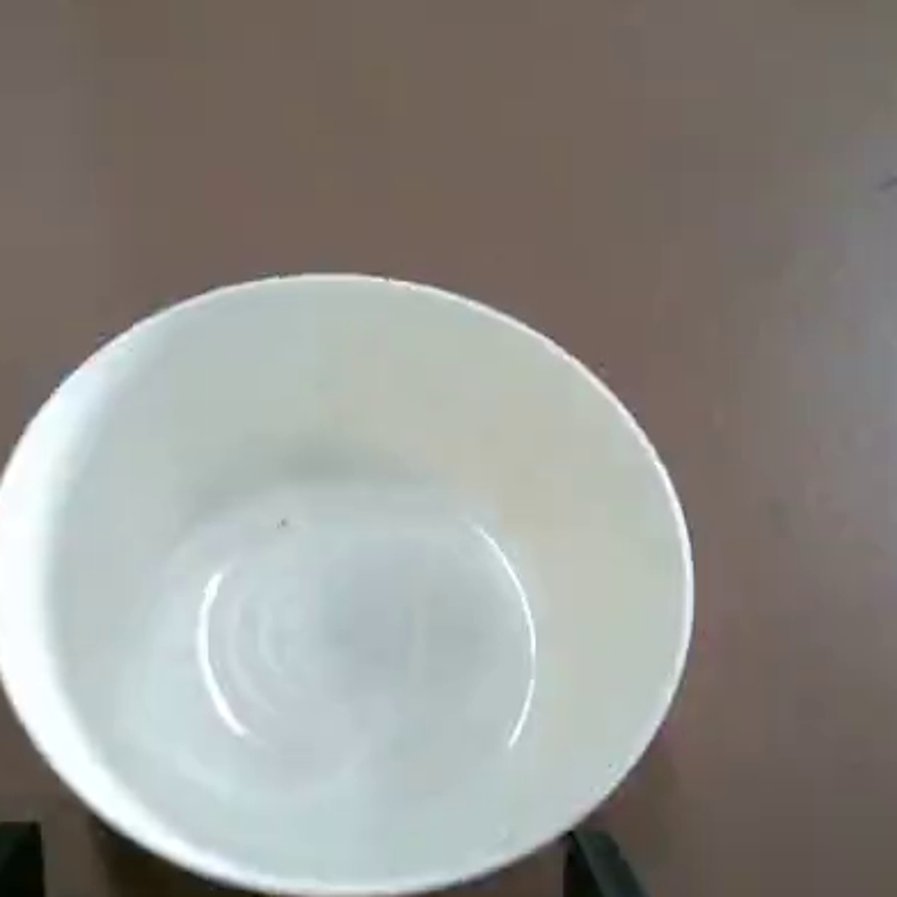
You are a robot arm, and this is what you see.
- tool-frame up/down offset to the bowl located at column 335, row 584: 3.8 cm up
